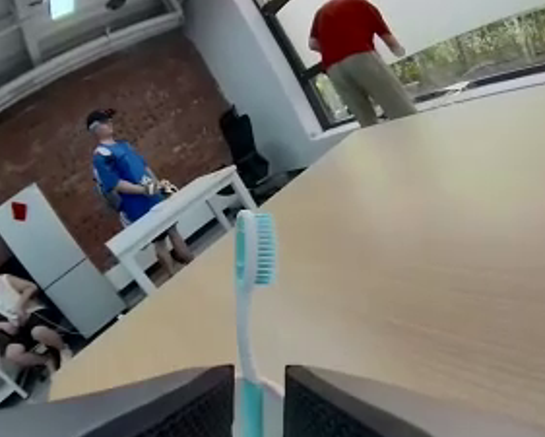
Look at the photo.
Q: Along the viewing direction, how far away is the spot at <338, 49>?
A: 173 cm
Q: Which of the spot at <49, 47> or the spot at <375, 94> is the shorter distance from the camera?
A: the spot at <375, 94>
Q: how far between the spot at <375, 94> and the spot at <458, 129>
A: 152 cm
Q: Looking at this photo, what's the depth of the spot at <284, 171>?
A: 374 cm
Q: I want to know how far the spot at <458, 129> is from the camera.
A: 47 cm
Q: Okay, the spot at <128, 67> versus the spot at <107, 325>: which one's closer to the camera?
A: the spot at <107, 325>
